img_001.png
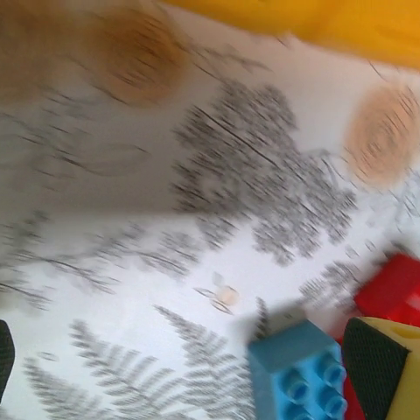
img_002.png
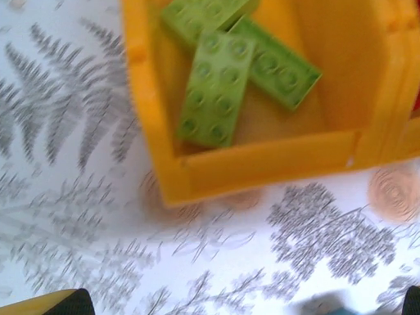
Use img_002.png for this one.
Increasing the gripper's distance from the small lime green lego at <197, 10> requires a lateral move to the right.
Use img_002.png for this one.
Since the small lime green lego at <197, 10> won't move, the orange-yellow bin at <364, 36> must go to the left in the image to meet it.
